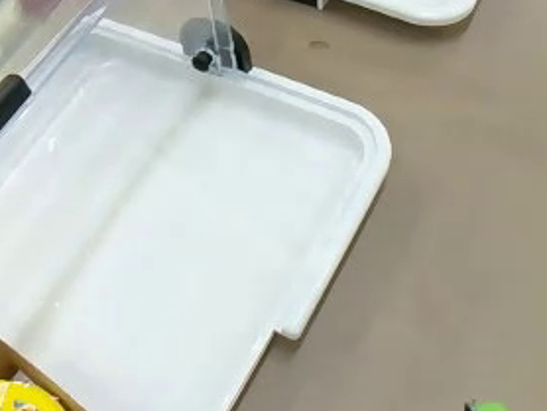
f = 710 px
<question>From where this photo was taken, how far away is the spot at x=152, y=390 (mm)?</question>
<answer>about 431 millimeters</answer>
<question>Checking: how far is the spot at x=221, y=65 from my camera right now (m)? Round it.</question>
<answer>about 0.52 meters</answer>
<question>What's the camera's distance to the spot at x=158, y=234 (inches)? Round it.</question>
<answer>about 19 inches</answer>
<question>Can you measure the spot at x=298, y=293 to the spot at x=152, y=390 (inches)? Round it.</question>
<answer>about 4 inches</answer>
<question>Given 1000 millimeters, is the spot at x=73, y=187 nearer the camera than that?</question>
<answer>yes</answer>
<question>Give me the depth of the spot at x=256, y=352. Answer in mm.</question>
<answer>about 426 millimeters</answer>
